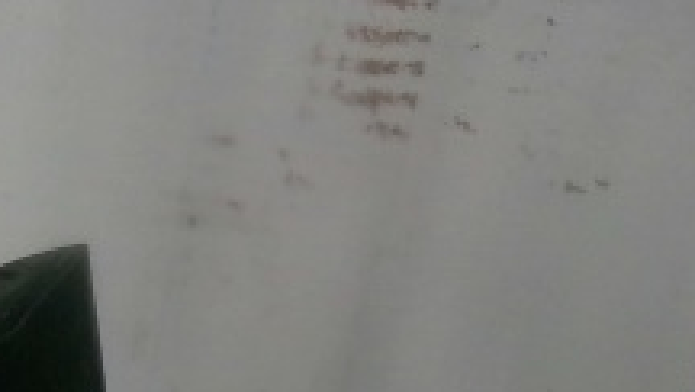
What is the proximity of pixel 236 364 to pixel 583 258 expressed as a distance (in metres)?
0.132

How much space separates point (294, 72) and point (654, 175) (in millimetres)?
131

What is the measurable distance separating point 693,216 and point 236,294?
164 mm

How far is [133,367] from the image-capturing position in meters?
0.260

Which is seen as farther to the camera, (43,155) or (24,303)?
(43,155)

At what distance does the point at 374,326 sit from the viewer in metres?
0.254

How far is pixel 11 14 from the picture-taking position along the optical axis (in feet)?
0.844

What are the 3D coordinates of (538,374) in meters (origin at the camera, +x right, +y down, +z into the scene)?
(0.069, 0.065, 0.251)

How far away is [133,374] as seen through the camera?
0.261 meters

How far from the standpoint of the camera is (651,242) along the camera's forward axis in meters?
0.246

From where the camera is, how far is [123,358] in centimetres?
26.0

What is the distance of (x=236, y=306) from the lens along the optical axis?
0.257 metres

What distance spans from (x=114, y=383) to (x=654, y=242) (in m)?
0.205

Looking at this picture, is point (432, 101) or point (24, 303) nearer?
point (24, 303)

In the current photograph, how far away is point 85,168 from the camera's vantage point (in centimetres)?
25.8

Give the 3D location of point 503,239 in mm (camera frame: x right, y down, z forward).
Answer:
(55, 16, 249)

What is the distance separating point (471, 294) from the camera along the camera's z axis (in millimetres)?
251

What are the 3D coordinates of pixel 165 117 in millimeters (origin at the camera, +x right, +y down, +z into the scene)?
(-66, -29, 255)

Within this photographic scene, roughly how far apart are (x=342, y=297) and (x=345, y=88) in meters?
0.075

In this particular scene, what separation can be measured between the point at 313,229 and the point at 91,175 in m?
0.085

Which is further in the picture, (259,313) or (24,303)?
(259,313)
